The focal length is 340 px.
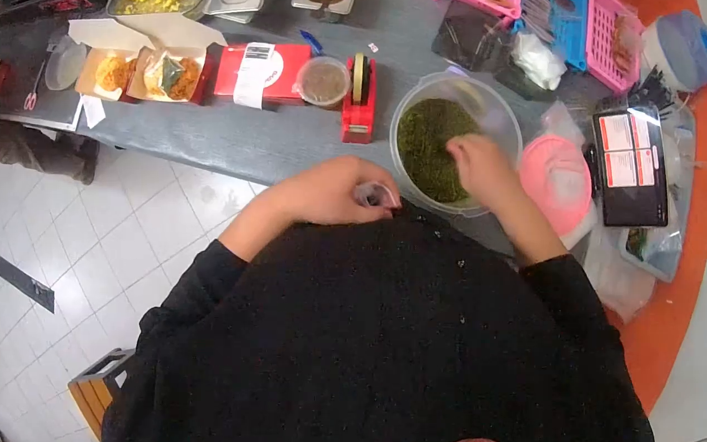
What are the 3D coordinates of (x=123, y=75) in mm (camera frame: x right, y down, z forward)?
(-516, -334, 590)

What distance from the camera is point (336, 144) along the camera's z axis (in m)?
0.680

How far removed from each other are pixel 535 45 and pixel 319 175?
56.0 cm

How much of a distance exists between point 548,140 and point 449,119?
240 millimetres

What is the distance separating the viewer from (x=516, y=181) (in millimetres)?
439

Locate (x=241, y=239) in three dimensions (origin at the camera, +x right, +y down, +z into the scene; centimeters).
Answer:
(-12.2, 2.0, 36.0)

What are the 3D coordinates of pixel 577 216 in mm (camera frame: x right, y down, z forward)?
(501, -13, 646)

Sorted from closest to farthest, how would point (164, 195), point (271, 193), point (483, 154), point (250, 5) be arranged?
point (271, 193)
point (483, 154)
point (250, 5)
point (164, 195)

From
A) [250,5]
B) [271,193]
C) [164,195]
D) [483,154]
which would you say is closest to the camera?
[271,193]

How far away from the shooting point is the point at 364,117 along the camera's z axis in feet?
1.948

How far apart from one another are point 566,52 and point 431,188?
498mm

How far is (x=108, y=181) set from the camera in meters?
1.437

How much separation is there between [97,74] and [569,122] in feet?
3.639

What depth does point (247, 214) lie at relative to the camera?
0.361m

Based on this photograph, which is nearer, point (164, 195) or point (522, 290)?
point (522, 290)

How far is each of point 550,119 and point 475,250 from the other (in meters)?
0.492

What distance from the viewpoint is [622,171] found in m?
0.571

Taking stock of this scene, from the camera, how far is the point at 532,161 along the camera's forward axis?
0.623 metres

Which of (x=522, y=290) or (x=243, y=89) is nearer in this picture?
(x=522, y=290)

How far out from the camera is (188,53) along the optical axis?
629 mm

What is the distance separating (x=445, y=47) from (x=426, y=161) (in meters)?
0.289

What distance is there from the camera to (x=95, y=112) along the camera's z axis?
2.067 ft
